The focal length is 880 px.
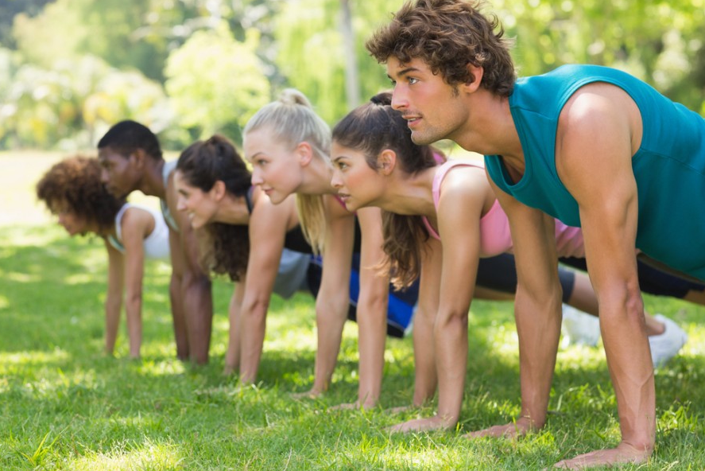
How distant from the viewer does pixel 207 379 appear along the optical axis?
5064 mm

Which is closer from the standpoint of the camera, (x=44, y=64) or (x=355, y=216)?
(x=355, y=216)

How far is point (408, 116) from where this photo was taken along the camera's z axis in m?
3.07

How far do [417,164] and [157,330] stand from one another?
4012 mm

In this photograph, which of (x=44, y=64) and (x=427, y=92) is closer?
(x=427, y=92)

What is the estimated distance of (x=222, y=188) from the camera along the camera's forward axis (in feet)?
16.9

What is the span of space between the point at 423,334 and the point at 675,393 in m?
1.28

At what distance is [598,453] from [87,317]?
583 cm

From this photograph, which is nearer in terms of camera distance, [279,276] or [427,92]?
[427,92]

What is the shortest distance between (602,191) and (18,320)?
6207 mm

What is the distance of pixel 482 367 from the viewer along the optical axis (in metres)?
5.34

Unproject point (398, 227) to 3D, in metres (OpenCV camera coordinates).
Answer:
(0.22, -0.04, 4.20)

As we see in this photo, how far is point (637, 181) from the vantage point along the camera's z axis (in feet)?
9.94

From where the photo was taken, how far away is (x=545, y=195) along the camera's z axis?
311cm

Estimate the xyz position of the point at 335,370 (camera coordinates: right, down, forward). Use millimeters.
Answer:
(-103, 829, 5391)

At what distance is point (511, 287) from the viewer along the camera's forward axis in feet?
16.7

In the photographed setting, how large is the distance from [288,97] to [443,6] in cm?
203

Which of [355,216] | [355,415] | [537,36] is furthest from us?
[537,36]

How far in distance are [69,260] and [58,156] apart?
2344 cm

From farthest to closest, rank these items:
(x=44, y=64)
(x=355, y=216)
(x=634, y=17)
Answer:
(x=44, y=64), (x=634, y=17), (x=355, y=216)

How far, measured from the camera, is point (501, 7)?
18.0 meters

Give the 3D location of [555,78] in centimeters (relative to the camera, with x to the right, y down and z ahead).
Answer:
(69, -53, 298)

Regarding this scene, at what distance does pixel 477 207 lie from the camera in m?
3.73
